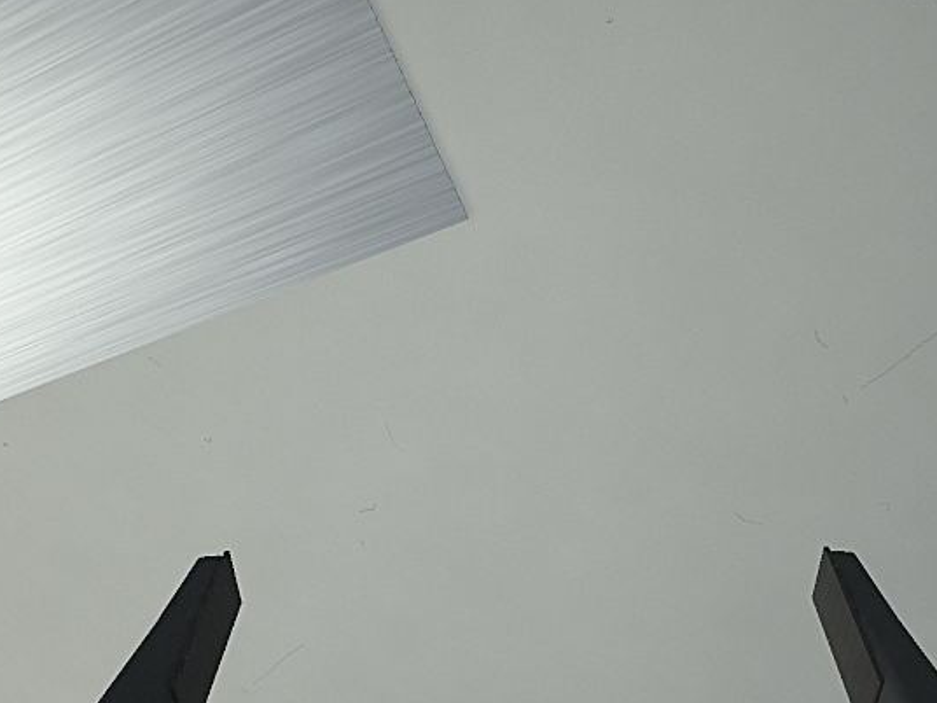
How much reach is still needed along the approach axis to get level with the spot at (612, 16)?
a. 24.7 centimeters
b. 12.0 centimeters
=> b.
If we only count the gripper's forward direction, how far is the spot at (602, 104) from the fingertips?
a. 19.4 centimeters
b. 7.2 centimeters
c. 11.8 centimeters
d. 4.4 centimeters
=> c.
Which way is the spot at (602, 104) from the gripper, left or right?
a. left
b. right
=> b.
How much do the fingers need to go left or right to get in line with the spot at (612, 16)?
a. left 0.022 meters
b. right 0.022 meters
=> b.
